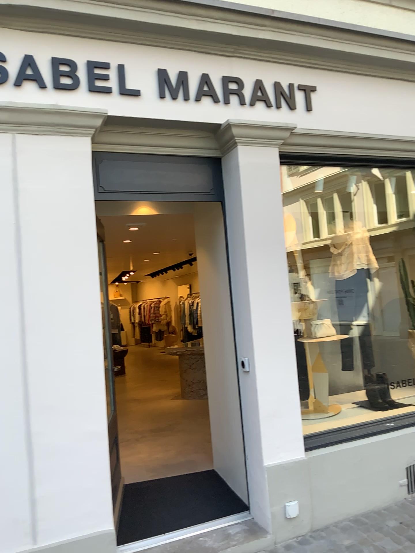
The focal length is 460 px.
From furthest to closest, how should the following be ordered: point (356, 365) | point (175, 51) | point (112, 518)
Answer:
point (356, 365)
point (175, 51)
point (112, 518)

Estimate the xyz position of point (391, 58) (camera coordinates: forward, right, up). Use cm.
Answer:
(335, 133, 158)

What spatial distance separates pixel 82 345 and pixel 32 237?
65cm

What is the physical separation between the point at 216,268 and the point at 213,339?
1.82ft

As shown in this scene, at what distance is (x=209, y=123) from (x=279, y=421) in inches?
77.2

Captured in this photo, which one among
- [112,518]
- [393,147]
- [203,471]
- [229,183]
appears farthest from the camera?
[203,471]

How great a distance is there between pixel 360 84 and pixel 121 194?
1.99 m

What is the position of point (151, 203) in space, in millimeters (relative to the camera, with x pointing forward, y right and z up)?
(3170, -393, 495)

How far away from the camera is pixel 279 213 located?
123 inches

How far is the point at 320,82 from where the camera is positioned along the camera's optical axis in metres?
3.29

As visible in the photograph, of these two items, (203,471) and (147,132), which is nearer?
(147,132)

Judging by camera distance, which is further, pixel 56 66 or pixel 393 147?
pixel 393 147

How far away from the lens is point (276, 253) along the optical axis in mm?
3057

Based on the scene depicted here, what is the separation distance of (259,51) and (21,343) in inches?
93.0

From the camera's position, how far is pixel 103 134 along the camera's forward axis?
9.36 ft

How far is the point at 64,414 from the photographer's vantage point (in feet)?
8.14

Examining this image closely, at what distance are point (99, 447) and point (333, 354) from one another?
223 cm

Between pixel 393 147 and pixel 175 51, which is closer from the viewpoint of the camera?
pixel 175 51

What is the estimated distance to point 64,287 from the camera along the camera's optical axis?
2.53 meters

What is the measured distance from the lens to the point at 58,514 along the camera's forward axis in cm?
243

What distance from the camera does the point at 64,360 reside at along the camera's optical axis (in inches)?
98.4

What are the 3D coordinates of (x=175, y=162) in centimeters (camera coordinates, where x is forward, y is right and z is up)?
(309, -22, 76)

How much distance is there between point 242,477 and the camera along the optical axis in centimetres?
317
